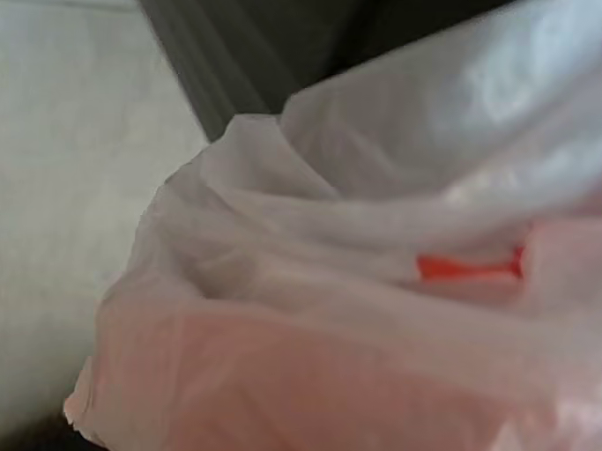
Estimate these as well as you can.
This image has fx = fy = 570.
Estimate the distance between the camera and pixel (73, 258). Use centimetres. Pixel (73, 258) lies at roughly 42.5 cm from the camera.
Tell me the distance between the camera and pixel (89, 221). Use centimetres. The distance between the lens and pixel (89, 221) is 41.3 cm.
How far back from the lens is pixel (55, 277), in centimetres? Pixel (55, 277) has a depth from the camera of 42.8 cm.
i need the depth for pixel (1, 247)
Use centimetres. From the viewpoint of this photo, pixel (1, 247) is 39.2 cm away.
Seen from the camera, which is farther off, pixel (30, 46) or pixel (109, 218)? Of pixel (30, 46) and pixel (109, 218), the one with the larger depth is pixel (109, 218).
how far away is pixel (34, 277) from the camera in this shot
Use centimetres. The depth of pixel (34, 277) is 41.9 cm.
